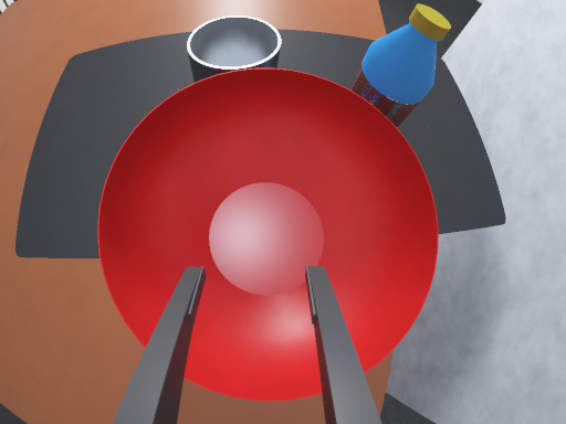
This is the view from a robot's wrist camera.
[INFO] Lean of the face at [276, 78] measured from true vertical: 3°
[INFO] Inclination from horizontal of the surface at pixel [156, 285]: 56°
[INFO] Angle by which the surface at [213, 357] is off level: 66°
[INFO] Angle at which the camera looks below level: 72°
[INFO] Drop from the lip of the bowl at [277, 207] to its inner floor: 9.5 centimetres
